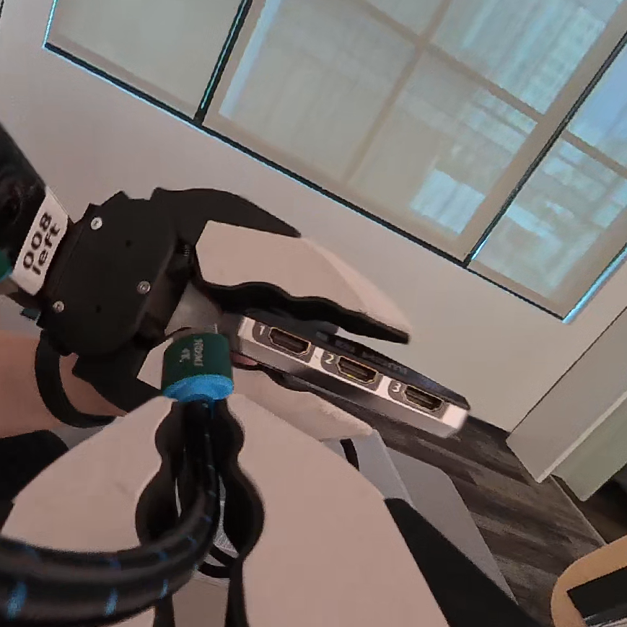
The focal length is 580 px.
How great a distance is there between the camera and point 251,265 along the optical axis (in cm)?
23.2

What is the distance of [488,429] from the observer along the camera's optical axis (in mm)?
3796

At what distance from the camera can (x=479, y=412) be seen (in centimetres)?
369.1

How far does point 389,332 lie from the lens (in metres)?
0.217

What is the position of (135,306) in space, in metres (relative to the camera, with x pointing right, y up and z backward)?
(-0.074, 0.001, -0.234)

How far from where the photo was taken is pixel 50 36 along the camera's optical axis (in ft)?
8.502

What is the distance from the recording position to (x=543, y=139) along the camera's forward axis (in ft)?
10.578

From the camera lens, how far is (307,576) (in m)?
0.076

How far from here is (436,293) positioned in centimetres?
335.7

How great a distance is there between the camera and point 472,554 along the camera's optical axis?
2.472 feet
